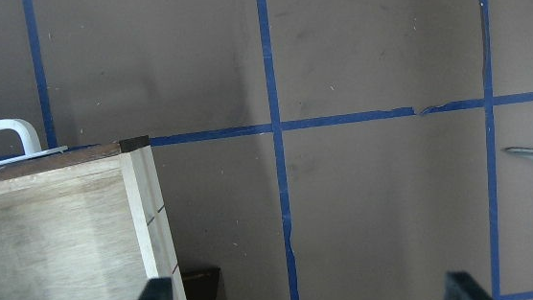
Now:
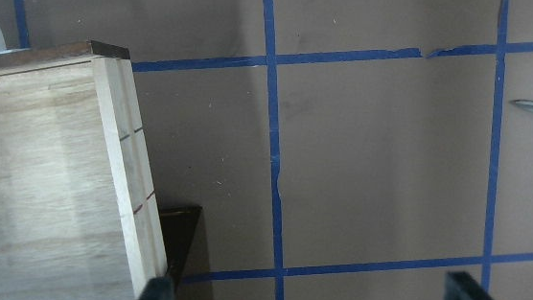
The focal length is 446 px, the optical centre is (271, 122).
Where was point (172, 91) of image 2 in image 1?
[186, 162]
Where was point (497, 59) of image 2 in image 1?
[486, 112]
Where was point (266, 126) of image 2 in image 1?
[276, 188]
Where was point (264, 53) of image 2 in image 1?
[269, 121]
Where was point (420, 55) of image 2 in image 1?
[413, 113]
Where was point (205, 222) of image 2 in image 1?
[224, 283]
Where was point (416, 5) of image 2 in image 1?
[406, 68]
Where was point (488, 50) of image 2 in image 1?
[477, 104]
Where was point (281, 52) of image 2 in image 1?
[285, 119]
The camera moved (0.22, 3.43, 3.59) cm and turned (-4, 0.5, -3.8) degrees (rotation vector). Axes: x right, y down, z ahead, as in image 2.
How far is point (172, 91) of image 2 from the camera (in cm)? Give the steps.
Same point in image 1: (186, 162)
Lens distortion: small
Without the rotation = (186, 162) rotated by (4, -0.5, 3.8) degrees = (181, 125)
Disparity in y = 125 - 91 = 34 px
Pixels from centre = 125 - 122 = 3 px
Depth = (focal length * move down - pixels from centre * move ahead) / disparity = (446 * 3.43 - 3 * 3.59) / 34 = (1529.78 - 10.77) / 34 = 1519.01 / 34 = 44.7 cm
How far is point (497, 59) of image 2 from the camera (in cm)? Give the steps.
Same point in image 1: (486, 112)
Lens distortion: small
Without the rotation = (486, 112) rotated by (4, -0.5, 3.8) degrees = (483, 95)
Disparity in y = 95 - 59 = 36 px
Pixels from centre = 95 - 122 = -27 px
Depth = (focal length * move down - pixels from centre * move ahead) / disparity = (446 * 3.43 - (-27) * 3.59) / 36 = (1529.78 - (-96.93)) / 36 = 1626.71 / 36 = 45.2 cm
